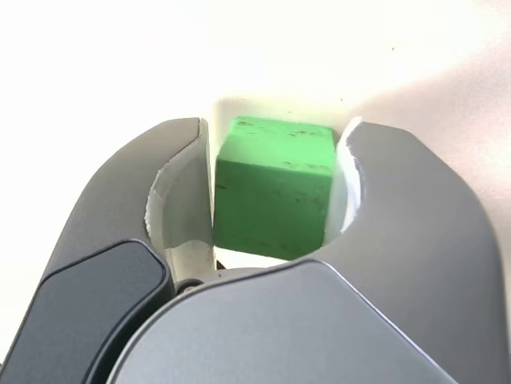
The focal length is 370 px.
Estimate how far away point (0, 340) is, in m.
0.313
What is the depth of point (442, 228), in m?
0.066
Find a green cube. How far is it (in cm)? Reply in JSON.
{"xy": [274, 185], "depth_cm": 12.0}
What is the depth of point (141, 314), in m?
0.063
